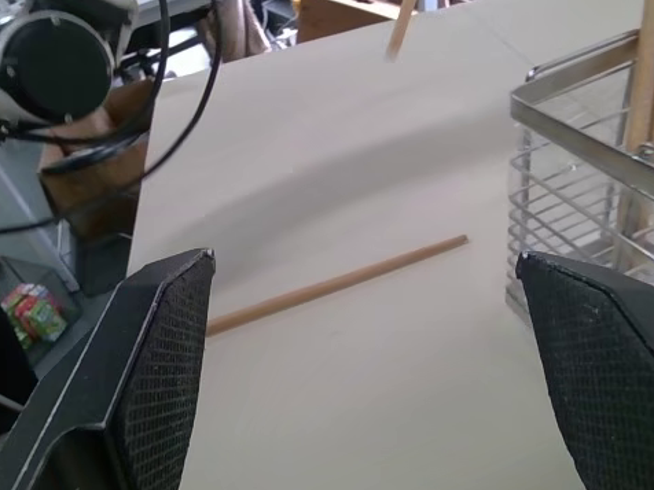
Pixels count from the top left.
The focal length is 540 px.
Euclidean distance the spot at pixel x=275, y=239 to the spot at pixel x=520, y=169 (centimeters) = 19.8
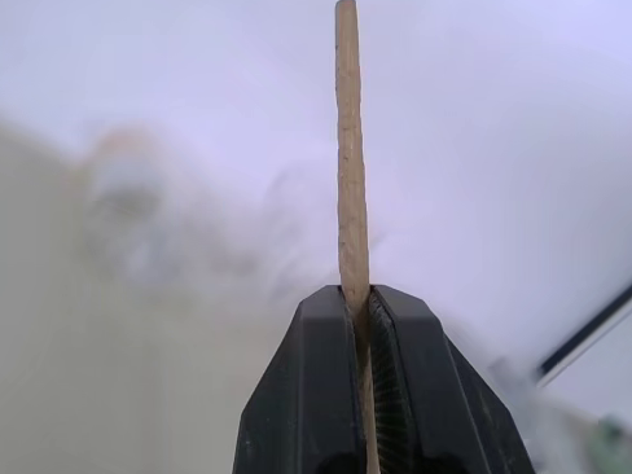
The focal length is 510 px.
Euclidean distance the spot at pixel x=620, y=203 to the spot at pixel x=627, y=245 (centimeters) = 8.0
